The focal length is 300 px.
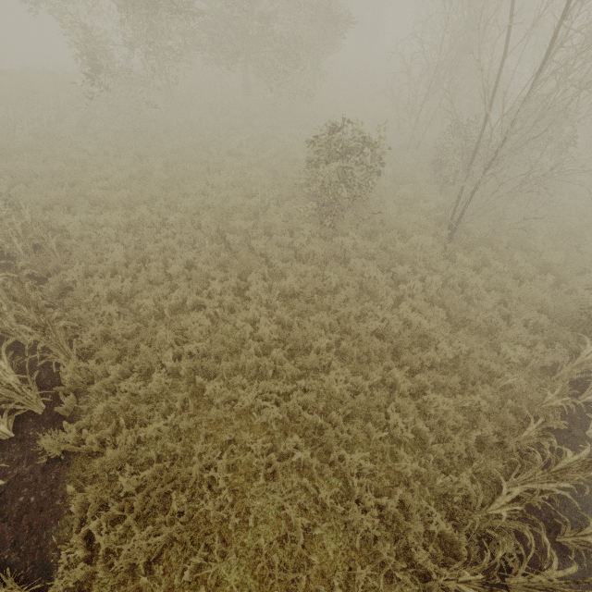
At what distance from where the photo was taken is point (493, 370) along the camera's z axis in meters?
6.75

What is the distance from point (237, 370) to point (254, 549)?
10.0 ft

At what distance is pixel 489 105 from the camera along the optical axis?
8.54 m

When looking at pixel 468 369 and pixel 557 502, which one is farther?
pixel 468 369

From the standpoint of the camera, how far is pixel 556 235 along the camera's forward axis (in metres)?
11.4

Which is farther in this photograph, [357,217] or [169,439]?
[357,217]

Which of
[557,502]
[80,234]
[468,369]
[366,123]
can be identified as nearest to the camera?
[557,502]

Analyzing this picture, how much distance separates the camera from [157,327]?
6.74 meters

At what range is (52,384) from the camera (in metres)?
5.90

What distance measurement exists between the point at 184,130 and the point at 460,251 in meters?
13.5

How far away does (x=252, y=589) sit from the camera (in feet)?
13.8

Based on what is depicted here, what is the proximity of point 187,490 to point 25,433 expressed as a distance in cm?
319

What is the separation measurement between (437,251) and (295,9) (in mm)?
14108

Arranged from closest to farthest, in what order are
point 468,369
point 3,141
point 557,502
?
point 557,502 < point 468,369 < point 3,141

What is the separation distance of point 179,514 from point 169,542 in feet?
1.13

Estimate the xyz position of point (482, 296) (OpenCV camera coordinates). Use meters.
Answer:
(5.47, 0.01, 8.68)

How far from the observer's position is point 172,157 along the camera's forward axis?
12266mm

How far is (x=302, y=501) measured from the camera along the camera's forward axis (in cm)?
480

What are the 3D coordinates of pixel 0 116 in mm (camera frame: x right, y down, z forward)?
(-13190, -8030, 13211)

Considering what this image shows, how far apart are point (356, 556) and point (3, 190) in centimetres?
1385

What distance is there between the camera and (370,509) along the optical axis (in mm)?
4781

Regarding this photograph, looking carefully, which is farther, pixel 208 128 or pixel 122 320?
pixel 208 128
